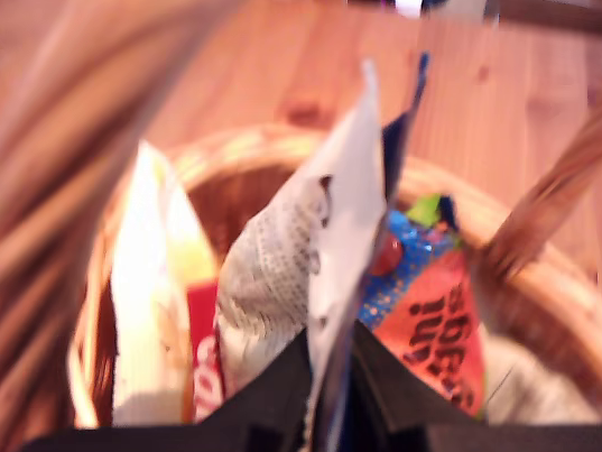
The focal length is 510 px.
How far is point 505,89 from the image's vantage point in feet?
1.318

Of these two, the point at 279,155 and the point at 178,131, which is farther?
the point at 178,131

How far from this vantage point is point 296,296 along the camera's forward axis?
127mm

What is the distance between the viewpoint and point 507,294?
0.593 ft

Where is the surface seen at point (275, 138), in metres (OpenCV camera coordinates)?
(-0.011, -0.036, 0.210)

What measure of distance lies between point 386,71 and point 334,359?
0.357 metres

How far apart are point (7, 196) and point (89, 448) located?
6.2 cm

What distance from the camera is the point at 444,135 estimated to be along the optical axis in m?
0.375

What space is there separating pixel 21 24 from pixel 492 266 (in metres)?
0.461

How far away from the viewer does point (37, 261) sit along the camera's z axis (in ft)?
0.348

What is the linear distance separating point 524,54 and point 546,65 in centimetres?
2.1

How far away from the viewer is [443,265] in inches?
5.94

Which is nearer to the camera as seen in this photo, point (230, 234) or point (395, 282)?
point (395, 282)

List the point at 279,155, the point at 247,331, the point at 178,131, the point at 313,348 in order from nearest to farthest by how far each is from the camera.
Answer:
1. the point at 313,348
2. the point at 247,331
3. the point at 279,155
4. the point at 178,131

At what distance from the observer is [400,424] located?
7.9cm

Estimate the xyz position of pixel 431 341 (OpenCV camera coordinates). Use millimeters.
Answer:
(38, 34, 149)

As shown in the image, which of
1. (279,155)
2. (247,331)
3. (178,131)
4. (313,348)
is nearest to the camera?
(313,348)

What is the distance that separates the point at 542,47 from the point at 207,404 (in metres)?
0.422

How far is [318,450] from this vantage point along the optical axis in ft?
0.319

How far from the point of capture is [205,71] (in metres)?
0.418

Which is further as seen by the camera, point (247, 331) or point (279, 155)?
point (279, 155)

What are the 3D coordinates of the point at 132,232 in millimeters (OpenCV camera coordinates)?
(-55, 2, 168)

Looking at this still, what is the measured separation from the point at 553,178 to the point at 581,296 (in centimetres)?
5.1
